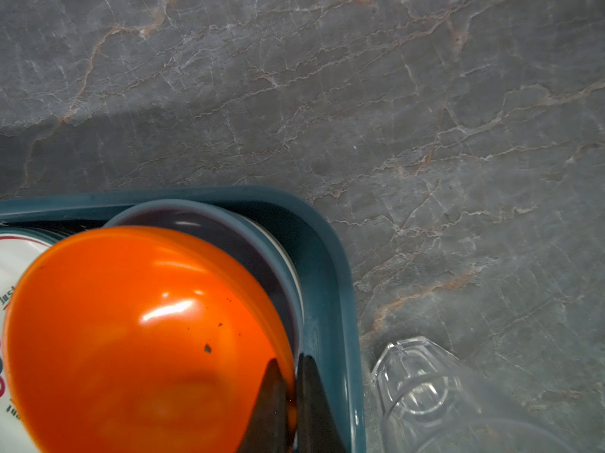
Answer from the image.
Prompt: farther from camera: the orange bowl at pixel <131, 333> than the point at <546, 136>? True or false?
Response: false

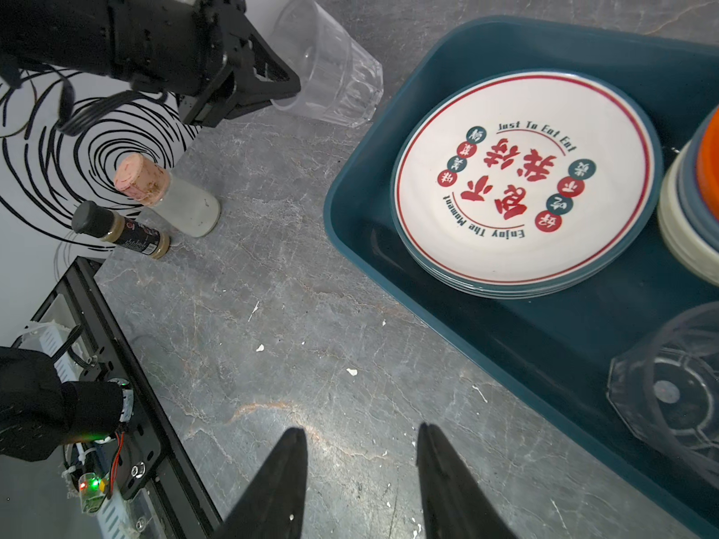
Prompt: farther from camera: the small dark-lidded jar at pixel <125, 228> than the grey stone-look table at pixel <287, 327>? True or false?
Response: true

